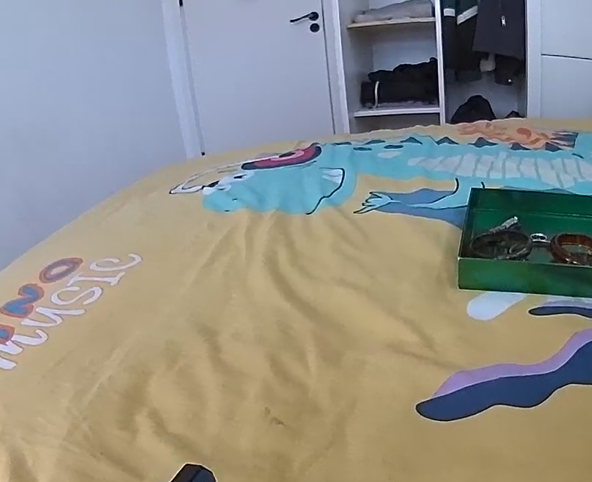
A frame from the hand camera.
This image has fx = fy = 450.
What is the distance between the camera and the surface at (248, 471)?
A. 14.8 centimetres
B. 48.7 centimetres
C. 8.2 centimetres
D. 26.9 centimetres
D
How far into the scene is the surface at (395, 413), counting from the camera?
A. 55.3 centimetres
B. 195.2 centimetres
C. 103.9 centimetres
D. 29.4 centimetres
D
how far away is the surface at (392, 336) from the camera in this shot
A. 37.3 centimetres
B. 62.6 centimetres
A
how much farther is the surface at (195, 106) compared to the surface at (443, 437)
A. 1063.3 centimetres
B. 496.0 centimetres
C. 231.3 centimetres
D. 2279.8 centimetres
C
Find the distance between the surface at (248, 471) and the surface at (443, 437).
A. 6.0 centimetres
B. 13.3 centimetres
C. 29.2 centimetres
B
